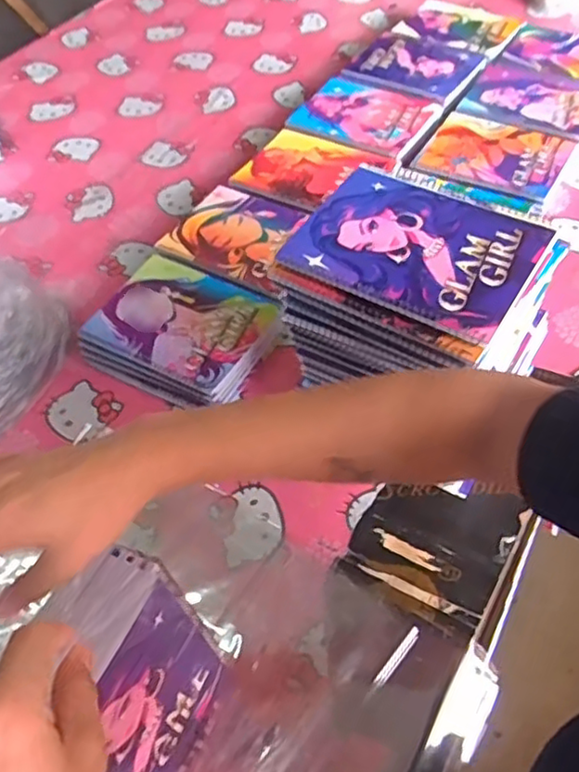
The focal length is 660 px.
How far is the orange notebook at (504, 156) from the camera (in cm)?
95.1
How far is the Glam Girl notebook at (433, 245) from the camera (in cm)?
55.8
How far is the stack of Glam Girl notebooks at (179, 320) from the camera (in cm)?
78.6
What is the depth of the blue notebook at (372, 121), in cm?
102.3
